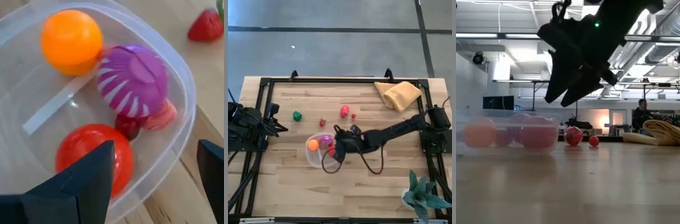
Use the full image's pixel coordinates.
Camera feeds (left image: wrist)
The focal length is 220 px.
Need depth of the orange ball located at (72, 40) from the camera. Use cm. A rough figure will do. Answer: 17
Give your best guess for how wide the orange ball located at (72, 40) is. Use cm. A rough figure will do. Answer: 5
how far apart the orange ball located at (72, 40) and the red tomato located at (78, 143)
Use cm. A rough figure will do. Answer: 8
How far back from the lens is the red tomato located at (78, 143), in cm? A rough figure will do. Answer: 14
